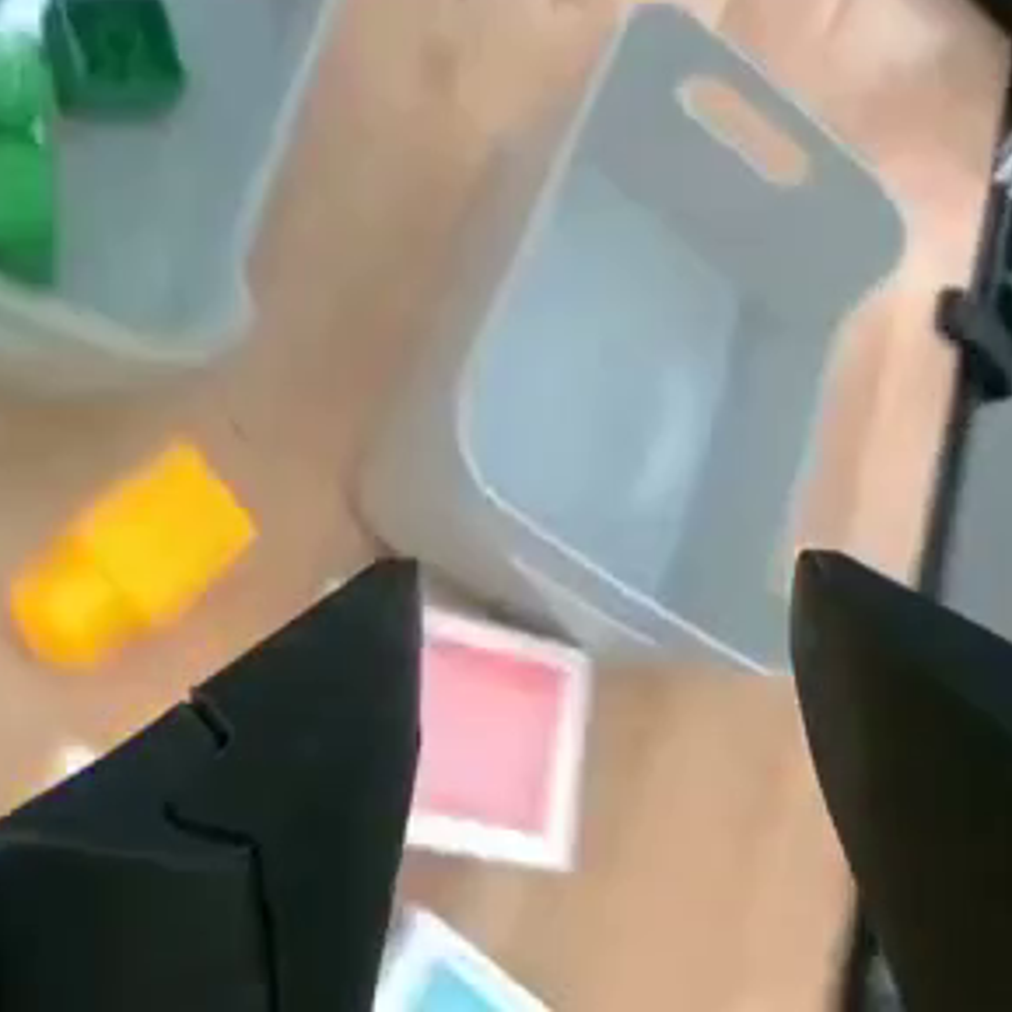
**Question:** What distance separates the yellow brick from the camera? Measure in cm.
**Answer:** around 28.0 centimeters

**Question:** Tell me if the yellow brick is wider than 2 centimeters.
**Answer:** yes

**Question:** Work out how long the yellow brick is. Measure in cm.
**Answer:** around 6.2 centimeters

